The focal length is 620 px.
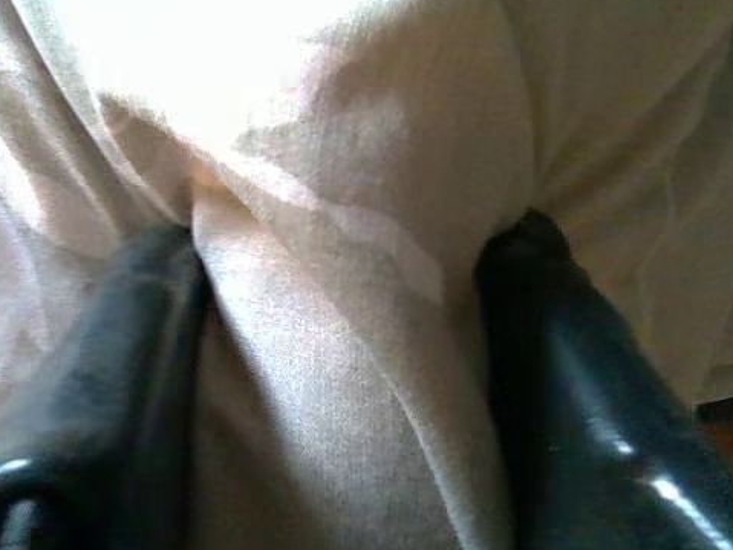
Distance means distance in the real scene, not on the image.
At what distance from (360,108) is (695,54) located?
0.200 ft

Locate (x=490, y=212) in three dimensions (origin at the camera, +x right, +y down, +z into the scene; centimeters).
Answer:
(1.4, -0.7, 7.3)

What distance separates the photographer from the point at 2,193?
0.287ft

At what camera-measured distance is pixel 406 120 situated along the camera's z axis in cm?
6.2

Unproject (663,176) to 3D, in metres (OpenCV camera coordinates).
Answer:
(0.048, -0.016, 0.103)

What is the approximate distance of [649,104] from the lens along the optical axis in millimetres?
92

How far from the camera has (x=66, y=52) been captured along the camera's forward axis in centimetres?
7.8

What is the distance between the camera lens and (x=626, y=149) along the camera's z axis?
0.308 ft

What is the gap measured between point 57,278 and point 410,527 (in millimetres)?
62

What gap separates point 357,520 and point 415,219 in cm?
3.4

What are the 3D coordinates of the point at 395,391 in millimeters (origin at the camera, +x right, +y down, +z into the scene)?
(3, 13, 66)

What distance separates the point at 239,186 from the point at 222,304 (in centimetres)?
1.6

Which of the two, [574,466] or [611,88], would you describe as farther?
[611,88]

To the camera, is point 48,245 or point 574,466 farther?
point 48,245

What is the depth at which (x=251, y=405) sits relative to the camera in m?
0.072

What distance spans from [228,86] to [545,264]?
0.041 metres

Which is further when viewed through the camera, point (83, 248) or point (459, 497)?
point (83, 248)

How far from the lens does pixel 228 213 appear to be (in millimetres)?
76

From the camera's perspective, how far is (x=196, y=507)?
0.071 metres

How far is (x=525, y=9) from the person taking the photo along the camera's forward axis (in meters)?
0.071
